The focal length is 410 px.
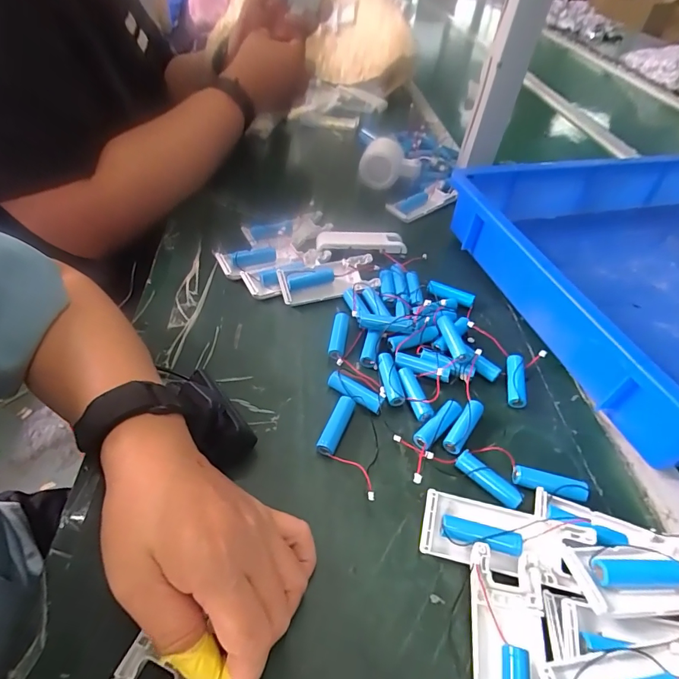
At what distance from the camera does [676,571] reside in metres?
0.24

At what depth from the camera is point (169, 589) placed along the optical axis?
0.19 m

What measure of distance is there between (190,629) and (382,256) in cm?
37.7

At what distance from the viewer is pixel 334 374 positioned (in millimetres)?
349

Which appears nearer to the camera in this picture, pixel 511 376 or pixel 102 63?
pixel 511 376

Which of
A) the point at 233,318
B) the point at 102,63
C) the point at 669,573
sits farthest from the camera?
the point at 102,63

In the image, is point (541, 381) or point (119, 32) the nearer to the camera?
point (541, 381)

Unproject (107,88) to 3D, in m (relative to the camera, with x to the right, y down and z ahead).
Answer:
(-0.285, -0.308, 0.497)

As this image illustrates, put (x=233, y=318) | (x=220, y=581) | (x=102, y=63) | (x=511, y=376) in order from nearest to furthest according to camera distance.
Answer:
(x=220, y=581), (x=511, y=376), (x=233, y=318), (x=102, y=63)

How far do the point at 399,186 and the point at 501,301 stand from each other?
0.25m

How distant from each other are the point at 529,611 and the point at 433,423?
131 millimetres

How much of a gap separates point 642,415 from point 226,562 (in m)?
0.31

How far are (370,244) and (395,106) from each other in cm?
46.9

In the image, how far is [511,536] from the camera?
25.9 cm

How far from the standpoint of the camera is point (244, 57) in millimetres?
622

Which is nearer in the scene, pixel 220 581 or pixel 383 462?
pixel 220 581

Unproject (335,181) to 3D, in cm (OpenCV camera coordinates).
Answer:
(-0.8, -29.9, 77.0)

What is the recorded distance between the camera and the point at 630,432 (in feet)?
1.06

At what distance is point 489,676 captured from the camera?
0.740 ft

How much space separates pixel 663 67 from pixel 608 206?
896mm

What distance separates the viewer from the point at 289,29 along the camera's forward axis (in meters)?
0.58

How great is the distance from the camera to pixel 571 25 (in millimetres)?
1539

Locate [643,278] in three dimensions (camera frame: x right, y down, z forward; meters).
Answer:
(0.348, -0.070, 0.467)
